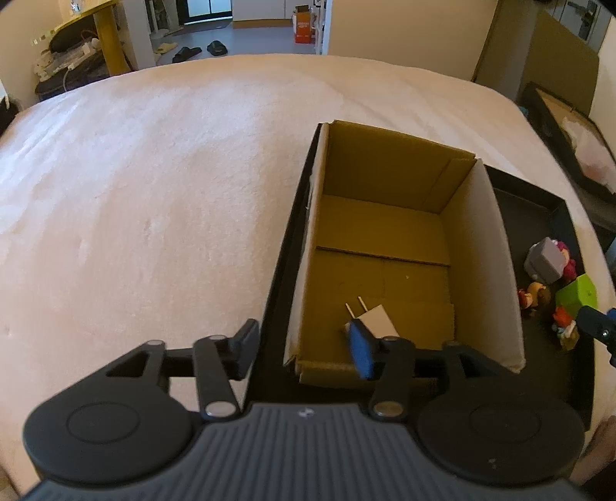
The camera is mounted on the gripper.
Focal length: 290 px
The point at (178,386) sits 198 millimetres from the camera.
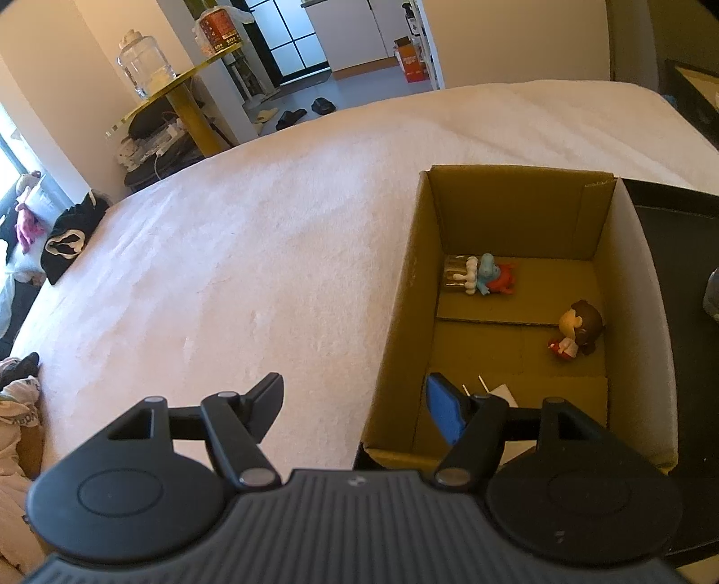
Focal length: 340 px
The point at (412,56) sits 1569 millimetres from the camera.
